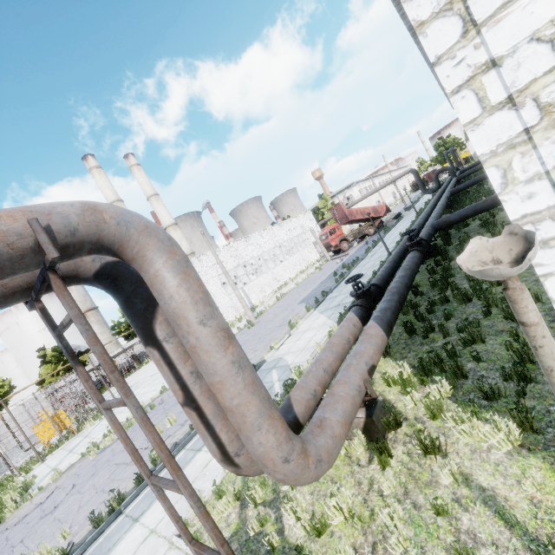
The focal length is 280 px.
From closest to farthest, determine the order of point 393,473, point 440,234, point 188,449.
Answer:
point 393,473 → point 188,449 → point 440,234

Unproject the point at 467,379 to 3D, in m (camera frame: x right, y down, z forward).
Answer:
(3.59, 1.92, 5.23)

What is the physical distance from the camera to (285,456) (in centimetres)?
341

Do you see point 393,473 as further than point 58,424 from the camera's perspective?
No

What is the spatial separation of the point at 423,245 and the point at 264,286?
23.9 meters

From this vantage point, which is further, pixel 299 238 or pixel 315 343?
pixel 299 238

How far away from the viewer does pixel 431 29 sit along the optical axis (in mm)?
1974

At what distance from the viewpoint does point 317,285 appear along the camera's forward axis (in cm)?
2328

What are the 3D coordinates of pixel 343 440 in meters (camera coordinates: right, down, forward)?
(1.01, 2.47, 4.22)

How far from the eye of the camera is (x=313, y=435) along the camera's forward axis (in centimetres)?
401

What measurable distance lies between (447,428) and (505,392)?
42.1 inches

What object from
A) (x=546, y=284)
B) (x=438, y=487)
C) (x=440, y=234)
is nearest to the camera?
(x=546, y=284)

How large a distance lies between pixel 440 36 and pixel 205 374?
12.3 feet

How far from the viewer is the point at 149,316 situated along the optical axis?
3889mm

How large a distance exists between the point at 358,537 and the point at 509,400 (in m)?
3.09

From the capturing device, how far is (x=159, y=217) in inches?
1987

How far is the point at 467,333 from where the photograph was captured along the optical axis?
6.02 m

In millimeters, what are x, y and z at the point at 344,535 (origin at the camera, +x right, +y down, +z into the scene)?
(930, 3570, 3840)

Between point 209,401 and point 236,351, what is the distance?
119cm

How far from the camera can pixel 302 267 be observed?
40938 mm

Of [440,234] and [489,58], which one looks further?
[440,234]

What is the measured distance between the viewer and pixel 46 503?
1064 cm

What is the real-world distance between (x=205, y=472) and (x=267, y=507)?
8.86 ft
